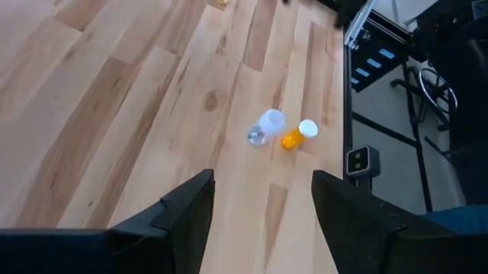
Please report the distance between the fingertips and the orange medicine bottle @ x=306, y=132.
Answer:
251mm
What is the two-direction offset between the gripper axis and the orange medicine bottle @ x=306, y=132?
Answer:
74mm right / 54mm down
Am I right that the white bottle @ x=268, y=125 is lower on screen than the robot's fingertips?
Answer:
no
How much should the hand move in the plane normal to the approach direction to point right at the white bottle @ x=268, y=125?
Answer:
20mm right / 41mm down
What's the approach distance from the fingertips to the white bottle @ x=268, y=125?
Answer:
222mm
